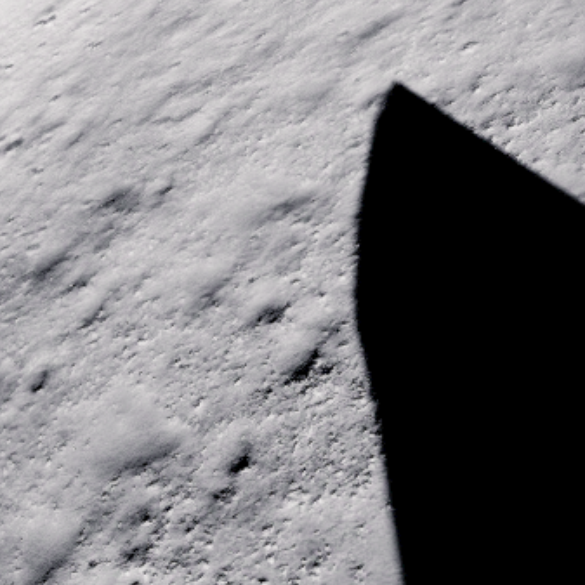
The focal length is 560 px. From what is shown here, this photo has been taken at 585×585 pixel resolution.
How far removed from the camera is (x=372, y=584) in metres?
4.78

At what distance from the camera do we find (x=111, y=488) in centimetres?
665

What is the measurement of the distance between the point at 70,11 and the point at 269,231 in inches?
492

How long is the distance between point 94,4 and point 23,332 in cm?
1100

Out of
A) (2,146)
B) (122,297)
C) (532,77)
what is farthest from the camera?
(2,146)

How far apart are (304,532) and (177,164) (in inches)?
292

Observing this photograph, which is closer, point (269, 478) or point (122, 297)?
point (269, 478)

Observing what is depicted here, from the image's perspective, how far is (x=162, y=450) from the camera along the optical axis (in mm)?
6698

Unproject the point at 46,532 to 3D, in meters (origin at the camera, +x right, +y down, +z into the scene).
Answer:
(-3.10, 3.02, 6.65)

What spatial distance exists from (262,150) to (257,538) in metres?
6.43

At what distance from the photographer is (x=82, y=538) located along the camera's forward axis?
6.37 m

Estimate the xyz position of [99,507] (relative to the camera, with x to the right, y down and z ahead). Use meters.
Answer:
(-2.37, 2.66, 6.55)

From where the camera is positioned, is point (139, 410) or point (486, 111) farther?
point (486, 111)

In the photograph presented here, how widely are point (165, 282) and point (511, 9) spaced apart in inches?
265

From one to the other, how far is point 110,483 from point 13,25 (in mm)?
16655

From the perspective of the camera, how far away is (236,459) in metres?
6.19

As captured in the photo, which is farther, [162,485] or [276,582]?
[162,485]

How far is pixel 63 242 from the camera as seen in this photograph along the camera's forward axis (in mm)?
10755

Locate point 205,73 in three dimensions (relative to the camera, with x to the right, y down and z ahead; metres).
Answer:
(-1.86, -4.55, 12.02)

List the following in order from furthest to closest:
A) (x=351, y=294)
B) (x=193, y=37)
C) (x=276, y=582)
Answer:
1. (x=193, y=37)
2. (x=351, y=294)
3. (x=276, y=582)

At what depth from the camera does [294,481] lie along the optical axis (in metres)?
5.73

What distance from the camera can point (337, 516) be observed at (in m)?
5.30

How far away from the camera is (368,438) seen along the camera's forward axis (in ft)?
18.7
